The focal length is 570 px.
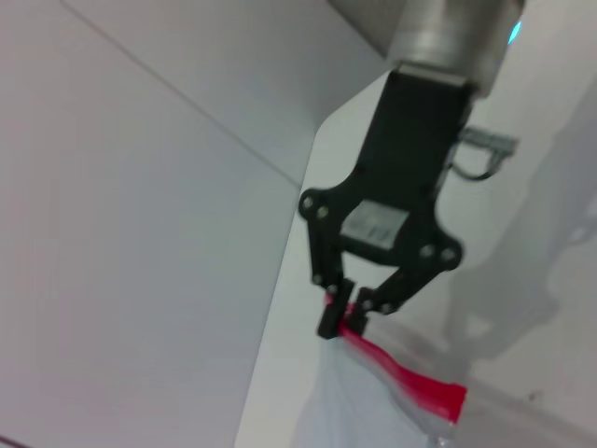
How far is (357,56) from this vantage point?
873mm

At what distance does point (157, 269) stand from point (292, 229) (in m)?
0.212

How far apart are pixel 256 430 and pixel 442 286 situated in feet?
0.732

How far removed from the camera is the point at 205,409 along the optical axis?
20.77 inches

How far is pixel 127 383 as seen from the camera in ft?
1.584

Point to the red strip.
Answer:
[403, 376]

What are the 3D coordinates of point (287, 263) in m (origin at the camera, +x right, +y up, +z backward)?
(-0.005, -0.044, -0.666)

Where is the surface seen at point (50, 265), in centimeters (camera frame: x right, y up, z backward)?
(-19.8, -3.2, -47.1)

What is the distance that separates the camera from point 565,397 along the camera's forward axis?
0.300 metres

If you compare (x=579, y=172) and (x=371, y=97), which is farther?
(x=371, y=97)

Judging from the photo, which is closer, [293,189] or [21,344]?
[21,344]

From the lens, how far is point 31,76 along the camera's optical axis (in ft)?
1.685

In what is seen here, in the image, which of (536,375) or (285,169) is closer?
(536,375)

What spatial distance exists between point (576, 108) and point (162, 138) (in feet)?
1.281

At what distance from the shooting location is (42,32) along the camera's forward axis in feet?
1.756

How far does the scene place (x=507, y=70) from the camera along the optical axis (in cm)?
52.7

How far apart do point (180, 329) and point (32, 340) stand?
13.6 centimetres

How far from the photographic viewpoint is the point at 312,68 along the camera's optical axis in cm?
80.5
